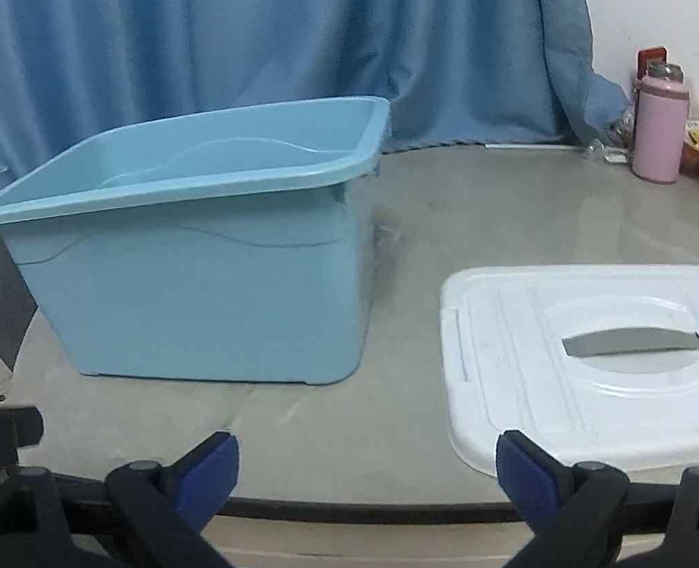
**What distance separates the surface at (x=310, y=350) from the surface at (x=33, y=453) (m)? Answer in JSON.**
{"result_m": 0.241}

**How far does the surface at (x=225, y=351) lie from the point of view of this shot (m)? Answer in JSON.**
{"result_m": 0.366}

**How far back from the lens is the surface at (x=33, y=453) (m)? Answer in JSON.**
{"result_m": 0.331}

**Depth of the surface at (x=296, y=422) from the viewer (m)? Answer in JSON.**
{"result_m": 0.350}

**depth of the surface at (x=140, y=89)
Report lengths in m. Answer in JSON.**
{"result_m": 0.872}

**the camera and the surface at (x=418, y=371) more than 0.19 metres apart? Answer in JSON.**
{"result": true}

